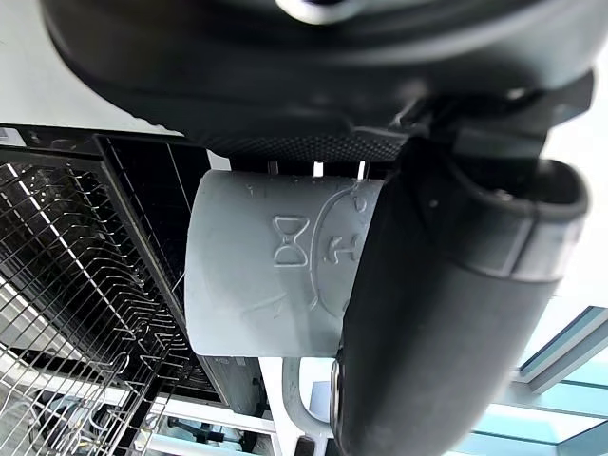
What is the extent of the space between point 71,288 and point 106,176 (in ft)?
1.096

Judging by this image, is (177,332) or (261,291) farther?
(177,332)

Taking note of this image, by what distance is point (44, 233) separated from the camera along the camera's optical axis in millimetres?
396

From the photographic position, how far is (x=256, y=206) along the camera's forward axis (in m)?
0.087

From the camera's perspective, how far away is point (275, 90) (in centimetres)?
4.5

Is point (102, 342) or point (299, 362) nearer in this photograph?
point (299, 362)

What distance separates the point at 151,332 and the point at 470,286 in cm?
64.9

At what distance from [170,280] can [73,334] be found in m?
0.296

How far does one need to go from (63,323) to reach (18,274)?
11.6cm

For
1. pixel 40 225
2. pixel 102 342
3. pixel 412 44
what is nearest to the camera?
pixel 412 44

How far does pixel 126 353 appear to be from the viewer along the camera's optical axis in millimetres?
546

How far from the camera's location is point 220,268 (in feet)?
0.280

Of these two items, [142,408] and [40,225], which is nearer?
[40,225]

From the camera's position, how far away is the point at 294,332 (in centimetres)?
8.5

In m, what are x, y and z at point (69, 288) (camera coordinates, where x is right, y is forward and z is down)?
(-0.402, 0.453, 0.077)

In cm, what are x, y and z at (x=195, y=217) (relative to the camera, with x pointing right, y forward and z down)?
(-3.8, 8.7, -0.7)

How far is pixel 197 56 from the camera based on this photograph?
41 mm

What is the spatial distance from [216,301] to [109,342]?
1.937 ft

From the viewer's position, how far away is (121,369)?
54.6 cm

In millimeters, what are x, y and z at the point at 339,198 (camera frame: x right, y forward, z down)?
(6, 85, -13)

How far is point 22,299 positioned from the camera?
1.413 feet

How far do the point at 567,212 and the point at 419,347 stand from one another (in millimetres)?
31

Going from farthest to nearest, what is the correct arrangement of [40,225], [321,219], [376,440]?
1. [40,225]
2. [321,219]
3. [376,440]
